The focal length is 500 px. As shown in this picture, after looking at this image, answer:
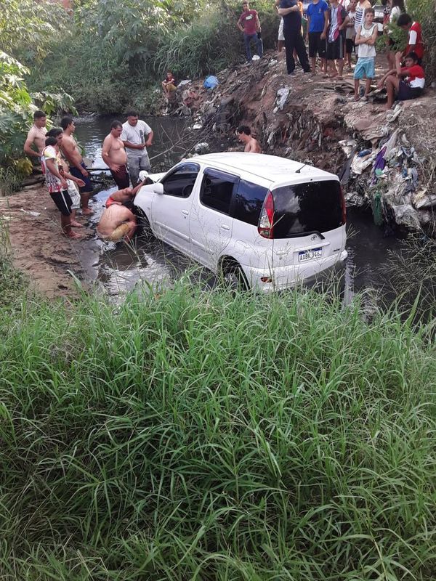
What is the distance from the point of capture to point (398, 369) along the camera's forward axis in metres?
3.71

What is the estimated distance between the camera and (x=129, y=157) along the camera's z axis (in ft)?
33.7

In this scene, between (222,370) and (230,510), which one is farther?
(222,370)

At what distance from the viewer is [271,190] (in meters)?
5.75

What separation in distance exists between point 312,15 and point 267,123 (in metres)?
3.07

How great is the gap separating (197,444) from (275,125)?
1140cm

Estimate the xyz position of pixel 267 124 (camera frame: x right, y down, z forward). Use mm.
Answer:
(1351, -4575, 13742)

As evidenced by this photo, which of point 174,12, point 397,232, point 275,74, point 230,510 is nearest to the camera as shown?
point 230,510

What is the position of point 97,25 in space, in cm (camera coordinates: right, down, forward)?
(-643, -1408, 2652)

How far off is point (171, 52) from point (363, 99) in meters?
14.6

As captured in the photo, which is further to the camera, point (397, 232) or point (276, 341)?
point (397, 232)

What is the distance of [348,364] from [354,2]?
13371 millimetres

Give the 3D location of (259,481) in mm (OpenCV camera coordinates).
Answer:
(247, 1146, 2998)

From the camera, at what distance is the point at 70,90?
25.7 m

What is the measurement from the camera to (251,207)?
5.98 m

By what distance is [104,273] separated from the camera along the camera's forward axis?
7.83 meters

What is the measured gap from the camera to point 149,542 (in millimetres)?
2881

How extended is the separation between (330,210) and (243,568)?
14.9ft

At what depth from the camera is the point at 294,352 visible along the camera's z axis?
3.81 meters

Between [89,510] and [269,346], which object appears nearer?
[89,510]

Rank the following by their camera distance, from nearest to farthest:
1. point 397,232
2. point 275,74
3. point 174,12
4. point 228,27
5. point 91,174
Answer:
1. point 397,232
2. point 91,174
3. point 275,74
4. point 228,27
5. point 174,12

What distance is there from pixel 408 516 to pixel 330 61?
13.5m

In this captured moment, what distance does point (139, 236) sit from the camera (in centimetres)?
905
